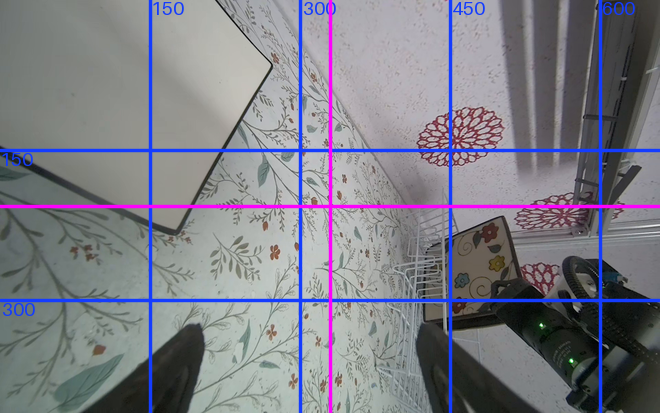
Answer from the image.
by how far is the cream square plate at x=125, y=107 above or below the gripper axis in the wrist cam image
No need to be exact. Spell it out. seven centimetres up
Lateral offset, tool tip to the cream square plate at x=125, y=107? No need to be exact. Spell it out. thirteen centimetres to the left
